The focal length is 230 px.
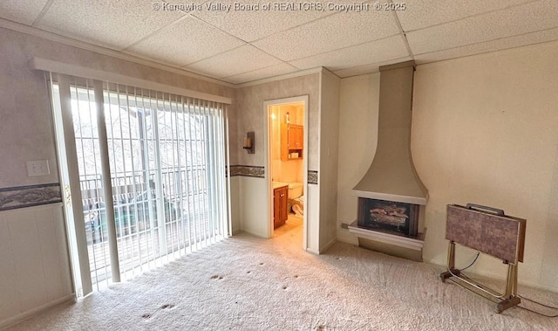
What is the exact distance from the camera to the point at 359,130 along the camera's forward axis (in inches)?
128

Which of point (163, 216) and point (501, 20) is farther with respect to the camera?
point (163, 216)

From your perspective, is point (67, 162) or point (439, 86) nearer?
point (67, 162)

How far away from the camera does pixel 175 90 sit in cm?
276

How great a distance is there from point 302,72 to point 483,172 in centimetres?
232

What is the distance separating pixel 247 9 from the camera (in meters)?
1.57

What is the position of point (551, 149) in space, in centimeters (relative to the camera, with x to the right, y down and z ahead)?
(259, -15, 222)

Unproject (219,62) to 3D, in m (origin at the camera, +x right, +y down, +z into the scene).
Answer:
(-0.67, -1.16, 2.64)

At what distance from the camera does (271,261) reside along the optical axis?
291 centimetres

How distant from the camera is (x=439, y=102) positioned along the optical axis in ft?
8.84

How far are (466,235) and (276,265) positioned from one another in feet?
6.58

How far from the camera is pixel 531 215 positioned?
234 cm

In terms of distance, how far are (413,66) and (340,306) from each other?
2669 millimetres

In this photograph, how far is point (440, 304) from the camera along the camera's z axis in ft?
6.93

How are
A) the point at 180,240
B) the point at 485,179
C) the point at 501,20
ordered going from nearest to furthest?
the point at 501,20 → the point at 485,179 → the point at 180,240

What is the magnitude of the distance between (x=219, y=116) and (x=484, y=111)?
319cm

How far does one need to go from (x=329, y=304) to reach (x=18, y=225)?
2687 millimetres

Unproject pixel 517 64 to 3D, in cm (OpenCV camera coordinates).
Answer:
(235, -100, 230)

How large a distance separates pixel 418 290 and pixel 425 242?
0.78 metres

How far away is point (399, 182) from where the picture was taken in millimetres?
2693

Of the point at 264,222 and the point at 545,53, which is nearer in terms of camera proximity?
the point at 545,53

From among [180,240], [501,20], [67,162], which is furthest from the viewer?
[180,240]

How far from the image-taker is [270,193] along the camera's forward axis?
141 inches
